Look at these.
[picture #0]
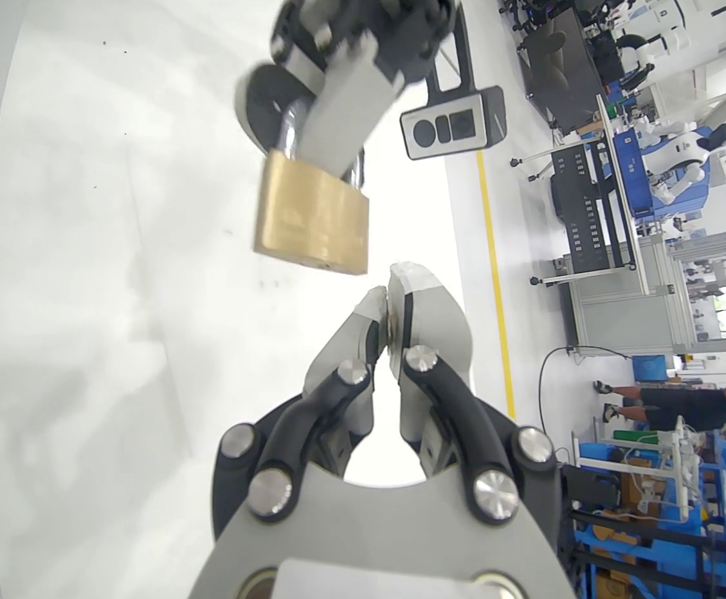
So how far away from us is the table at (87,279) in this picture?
About 25 cm.
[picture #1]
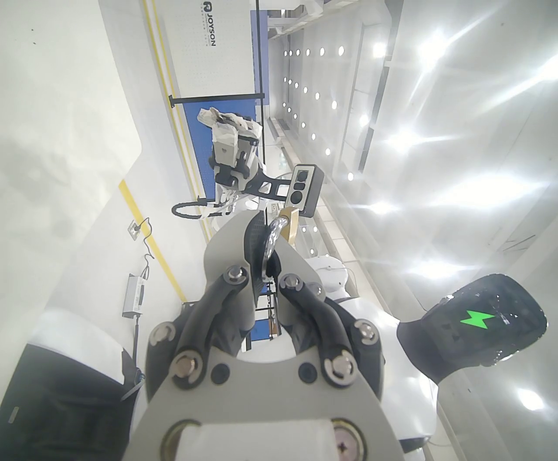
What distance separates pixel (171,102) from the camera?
About 259 cm.
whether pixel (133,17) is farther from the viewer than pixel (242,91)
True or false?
False.
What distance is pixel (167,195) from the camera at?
About 230 cm.
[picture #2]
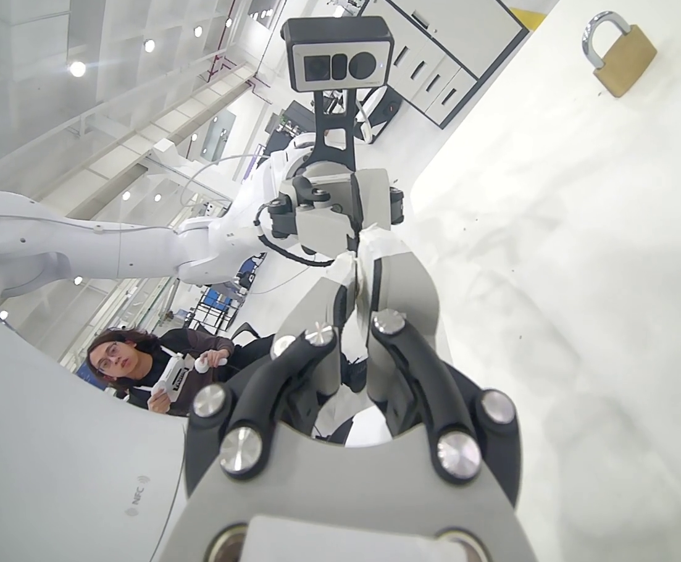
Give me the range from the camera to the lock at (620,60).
About 21 cm.
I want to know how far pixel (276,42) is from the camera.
About 511 cm.
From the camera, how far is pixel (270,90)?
About 544 cm.
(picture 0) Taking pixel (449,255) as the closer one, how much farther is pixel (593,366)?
About 282 cm.
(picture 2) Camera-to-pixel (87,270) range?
About 43 cm.
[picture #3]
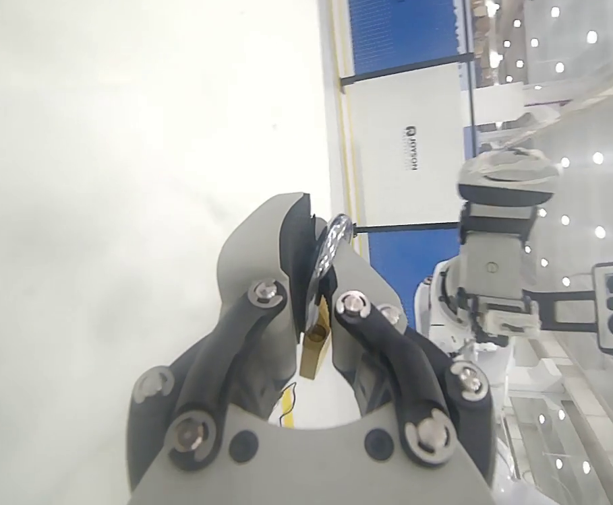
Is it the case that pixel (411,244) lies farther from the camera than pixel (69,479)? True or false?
True.
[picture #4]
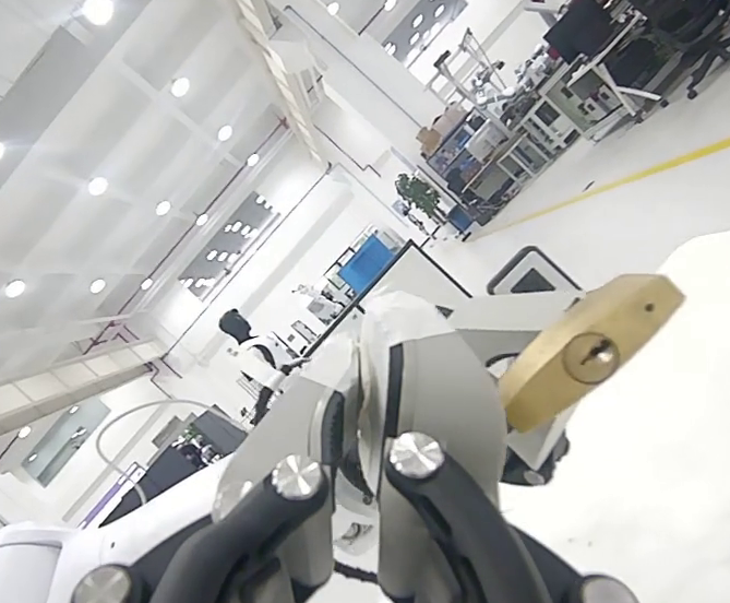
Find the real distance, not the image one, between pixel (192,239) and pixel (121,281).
About 107 cm.
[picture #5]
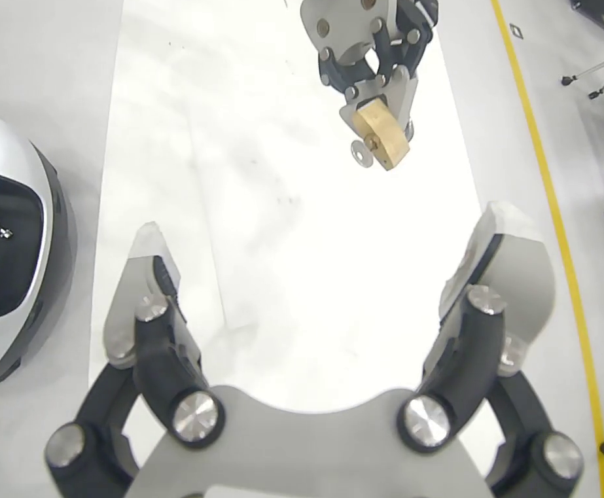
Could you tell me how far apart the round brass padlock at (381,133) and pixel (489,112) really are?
About 208 cm.
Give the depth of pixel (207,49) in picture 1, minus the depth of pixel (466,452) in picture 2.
222 cm.
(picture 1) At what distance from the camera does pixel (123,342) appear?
About 130 cm.
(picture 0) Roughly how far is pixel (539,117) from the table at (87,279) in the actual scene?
About 490 cm.
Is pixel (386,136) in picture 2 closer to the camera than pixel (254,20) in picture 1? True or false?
False.
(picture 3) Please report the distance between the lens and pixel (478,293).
About 26 cm.
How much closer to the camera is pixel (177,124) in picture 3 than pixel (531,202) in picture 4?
578 cm.
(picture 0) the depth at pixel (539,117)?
About 372 cm.
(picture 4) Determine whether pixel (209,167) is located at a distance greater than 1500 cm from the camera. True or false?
False.
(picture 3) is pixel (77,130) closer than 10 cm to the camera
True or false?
False.
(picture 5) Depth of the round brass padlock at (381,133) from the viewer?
About 21 cm.
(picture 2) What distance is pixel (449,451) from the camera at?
About 7 cm.
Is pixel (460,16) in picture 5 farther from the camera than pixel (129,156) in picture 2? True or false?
False.
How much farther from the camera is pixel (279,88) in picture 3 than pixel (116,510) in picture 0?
18 cm.
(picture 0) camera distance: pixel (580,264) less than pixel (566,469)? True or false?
False.
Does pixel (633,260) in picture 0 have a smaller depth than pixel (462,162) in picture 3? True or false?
True.
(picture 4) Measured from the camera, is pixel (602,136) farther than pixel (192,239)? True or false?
False.
